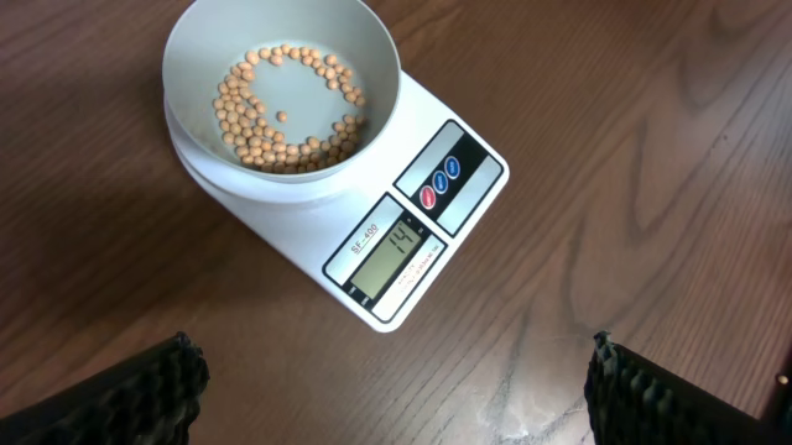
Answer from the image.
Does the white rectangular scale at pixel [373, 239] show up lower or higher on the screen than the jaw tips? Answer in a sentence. The white rectangular scale at pixel [373, 239] is higher in the picture.
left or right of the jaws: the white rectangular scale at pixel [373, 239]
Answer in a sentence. In this image, the white rectangular scale sits on the gripper's left.
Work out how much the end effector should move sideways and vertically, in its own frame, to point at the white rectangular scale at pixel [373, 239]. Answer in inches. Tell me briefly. Move 0.7 inches to the left and 2.0 inches down.
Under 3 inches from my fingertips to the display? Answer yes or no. no
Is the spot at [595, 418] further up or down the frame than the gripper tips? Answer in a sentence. The spot at [595, 418] is further down in the frame.
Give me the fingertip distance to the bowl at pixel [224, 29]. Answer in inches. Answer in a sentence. The gap from the gripper tips to the bowl is around 8.7 inches.
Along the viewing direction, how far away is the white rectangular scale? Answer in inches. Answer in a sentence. Relative to the camera, the white rectangular scale sits at a depth of 10.3 inches.
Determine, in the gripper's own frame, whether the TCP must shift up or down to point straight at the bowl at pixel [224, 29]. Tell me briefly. Move up.
